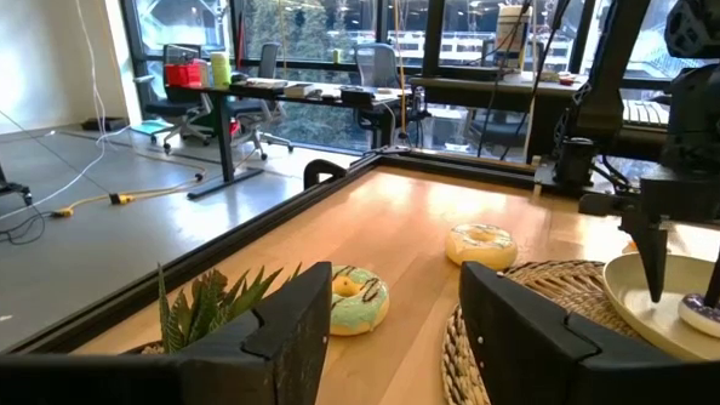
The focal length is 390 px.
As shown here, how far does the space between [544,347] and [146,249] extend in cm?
251.7

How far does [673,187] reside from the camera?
0.30 metres

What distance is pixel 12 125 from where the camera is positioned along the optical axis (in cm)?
386.8

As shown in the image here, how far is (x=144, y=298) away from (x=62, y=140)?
16.847ft

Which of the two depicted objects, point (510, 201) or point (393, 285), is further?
point (510, 201)

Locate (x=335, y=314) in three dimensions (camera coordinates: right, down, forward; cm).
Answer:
(-2.1, 9.6, 33.3)

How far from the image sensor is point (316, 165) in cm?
72.3

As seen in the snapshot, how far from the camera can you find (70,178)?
10.854 ft

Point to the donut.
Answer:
[712,314]

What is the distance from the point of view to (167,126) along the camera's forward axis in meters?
4.55

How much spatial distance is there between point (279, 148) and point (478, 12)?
7.715 feet

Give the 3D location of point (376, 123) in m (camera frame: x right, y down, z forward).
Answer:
(0.118, -0.565, 2.823)

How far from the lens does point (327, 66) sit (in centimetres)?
388.7

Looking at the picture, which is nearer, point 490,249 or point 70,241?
point 490,249

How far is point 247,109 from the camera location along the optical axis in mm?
3952

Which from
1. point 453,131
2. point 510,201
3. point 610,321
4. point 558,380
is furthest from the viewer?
point 453,131

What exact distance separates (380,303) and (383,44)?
3445 mm

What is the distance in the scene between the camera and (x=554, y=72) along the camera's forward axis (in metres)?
1.21
